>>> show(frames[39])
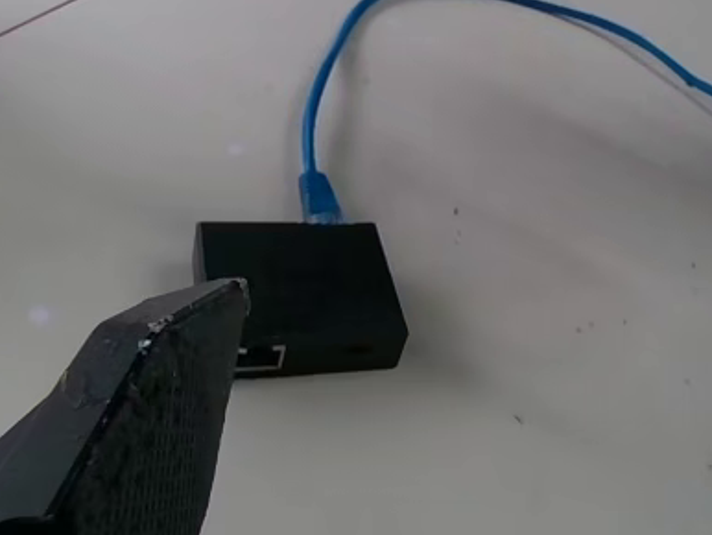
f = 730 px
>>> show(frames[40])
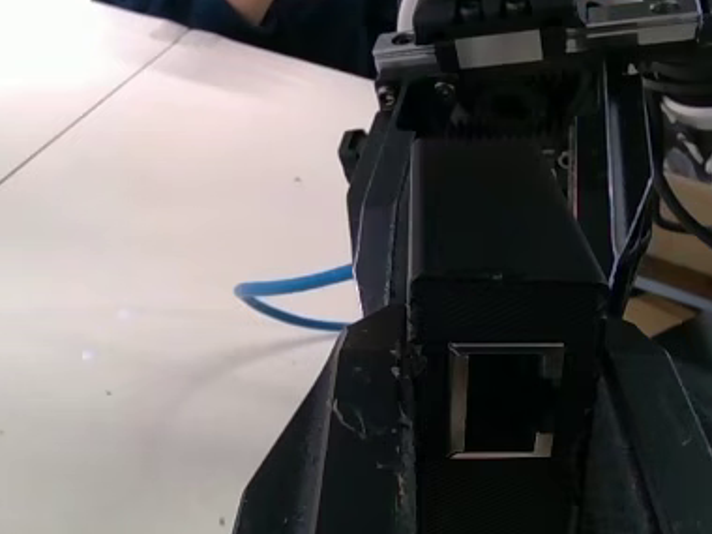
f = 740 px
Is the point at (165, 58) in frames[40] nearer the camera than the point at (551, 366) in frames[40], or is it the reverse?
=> point at (551, 366) in frames[40]
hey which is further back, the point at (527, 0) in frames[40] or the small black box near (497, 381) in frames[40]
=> point at (527, 0) in frames[40]
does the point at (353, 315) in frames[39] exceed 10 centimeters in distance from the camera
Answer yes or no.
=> yes
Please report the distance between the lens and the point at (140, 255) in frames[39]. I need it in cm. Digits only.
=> 22.6
